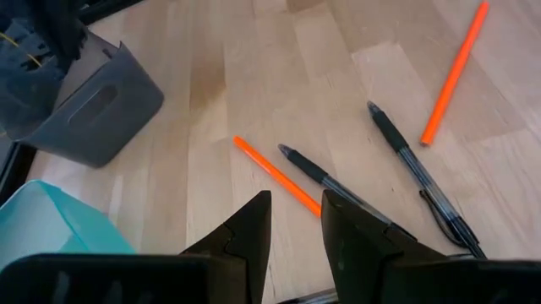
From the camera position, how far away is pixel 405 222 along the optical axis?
194mm

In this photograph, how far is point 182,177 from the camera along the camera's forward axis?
27.8cm

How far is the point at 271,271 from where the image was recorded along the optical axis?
0.683ft

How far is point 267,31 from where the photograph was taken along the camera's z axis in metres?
0.34

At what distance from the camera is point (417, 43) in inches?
10.40

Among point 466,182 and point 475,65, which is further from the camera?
point 475,65

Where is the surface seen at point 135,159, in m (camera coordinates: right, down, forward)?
(-0.157, 0.005, 0.312)

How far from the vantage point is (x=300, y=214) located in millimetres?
222

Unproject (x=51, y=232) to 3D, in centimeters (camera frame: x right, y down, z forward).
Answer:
(-22.2, 7.8, 27.2)

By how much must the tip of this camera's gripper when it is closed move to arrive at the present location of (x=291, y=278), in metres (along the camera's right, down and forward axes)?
(0.003, 0.072, 0.092)

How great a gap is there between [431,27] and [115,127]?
344mm

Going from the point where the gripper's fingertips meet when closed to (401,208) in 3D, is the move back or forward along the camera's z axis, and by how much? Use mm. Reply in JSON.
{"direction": "forward", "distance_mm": 90}

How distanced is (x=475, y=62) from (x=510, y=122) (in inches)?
2.53

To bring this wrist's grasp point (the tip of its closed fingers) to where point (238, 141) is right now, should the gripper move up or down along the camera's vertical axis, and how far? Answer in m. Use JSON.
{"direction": "up", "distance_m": 0.032}

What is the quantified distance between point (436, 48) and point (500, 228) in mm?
167

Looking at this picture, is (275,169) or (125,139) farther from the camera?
(125,139)

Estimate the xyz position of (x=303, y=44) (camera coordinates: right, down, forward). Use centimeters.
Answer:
(3.5, -12.7, 31.3)

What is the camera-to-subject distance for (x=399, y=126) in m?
0.23

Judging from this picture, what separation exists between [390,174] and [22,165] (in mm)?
449

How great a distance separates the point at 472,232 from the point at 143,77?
33.3cm

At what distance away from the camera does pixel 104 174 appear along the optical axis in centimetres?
31.6

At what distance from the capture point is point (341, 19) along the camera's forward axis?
1.024ft

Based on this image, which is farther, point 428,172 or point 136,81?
point 136,81

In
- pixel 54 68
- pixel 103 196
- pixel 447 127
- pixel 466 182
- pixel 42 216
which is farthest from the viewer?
pixel 54 68

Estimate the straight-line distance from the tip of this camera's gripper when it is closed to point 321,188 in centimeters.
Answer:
12.1

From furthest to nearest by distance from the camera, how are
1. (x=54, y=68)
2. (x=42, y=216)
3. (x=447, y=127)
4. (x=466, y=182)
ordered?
(x=54, y=68) > (x=42, y=216) > (x=447, y=127) > (x=466, y=182)

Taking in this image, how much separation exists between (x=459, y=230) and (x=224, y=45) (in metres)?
0.33
